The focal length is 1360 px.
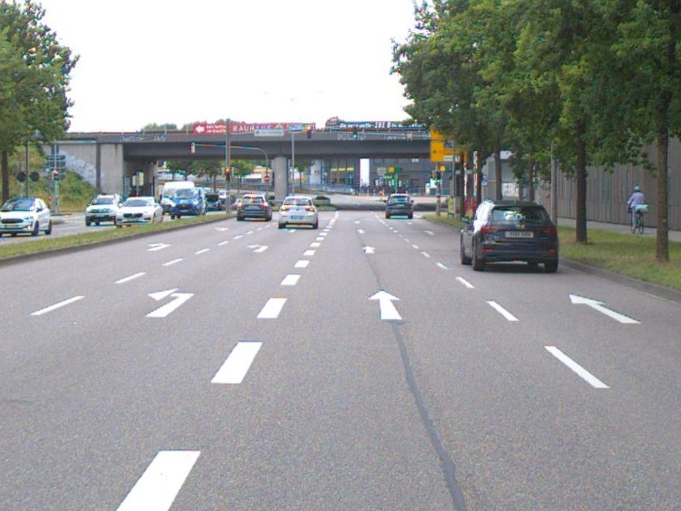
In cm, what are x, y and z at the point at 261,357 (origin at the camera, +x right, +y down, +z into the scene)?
(-74, 91, 1287)

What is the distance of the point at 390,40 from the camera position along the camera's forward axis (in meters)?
58.7

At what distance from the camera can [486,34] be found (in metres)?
37.4

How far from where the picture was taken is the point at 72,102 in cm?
7777

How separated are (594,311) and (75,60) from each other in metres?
63.4

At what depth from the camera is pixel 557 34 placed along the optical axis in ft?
96.4

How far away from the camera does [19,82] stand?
77351mm

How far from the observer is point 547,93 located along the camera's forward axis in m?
37.5

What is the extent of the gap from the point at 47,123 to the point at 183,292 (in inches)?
2226

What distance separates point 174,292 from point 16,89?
5033 cm

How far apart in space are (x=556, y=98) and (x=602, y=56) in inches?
347

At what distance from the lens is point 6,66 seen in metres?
67.1

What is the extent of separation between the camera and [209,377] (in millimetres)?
11428

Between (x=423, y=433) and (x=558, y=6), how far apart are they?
814 inches

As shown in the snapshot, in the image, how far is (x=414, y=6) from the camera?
6867 cm

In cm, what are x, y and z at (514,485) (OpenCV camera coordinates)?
(94, 118, 736)

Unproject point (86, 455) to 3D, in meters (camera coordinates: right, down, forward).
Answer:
(-1.47, 1.10, 7.96)
